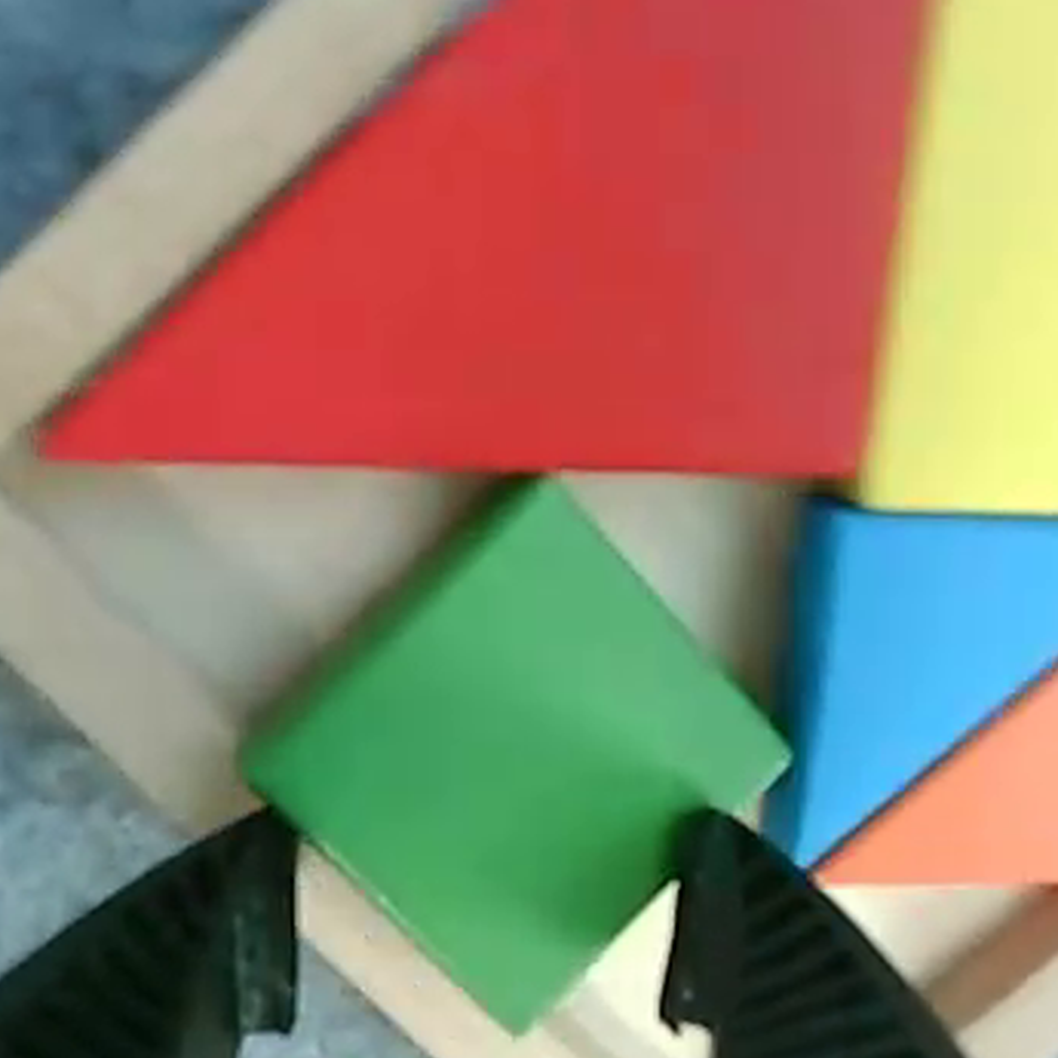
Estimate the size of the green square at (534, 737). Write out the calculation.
True span ≈ 3.5 cm
Edges: (376, 896), (664, 608)
Span in pixels = sqrt((664 - 376)^2 + (896 - 608)^2) = 407 px
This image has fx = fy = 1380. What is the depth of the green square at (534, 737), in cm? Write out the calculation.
Depth = focal length * true span / span in pixels = 1380 * 3.5 / 407 = 11.9 cm
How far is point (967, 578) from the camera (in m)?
0.118
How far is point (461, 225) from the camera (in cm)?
10.7
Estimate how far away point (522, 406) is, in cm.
11.1
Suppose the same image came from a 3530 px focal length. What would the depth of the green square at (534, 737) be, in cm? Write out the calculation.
Depth = focal length * true span / span in pixels = 3530 * 3.5 / 407 = 30.4 cm
